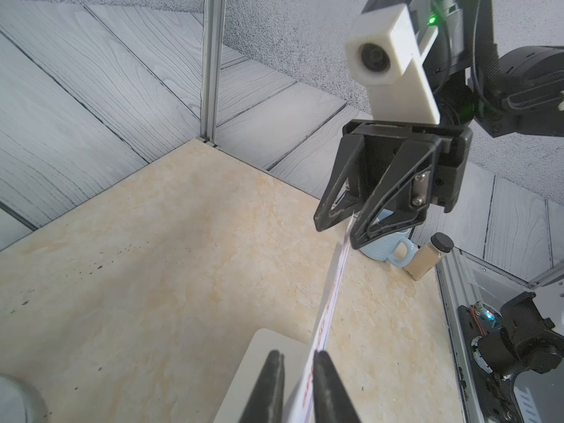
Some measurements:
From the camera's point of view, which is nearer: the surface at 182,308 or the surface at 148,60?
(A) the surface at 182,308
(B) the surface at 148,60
(A)
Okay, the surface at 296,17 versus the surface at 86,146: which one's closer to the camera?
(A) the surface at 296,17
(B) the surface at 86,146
(B)
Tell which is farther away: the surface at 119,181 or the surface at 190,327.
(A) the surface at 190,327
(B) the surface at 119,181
(B)
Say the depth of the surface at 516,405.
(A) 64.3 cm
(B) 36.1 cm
(B)
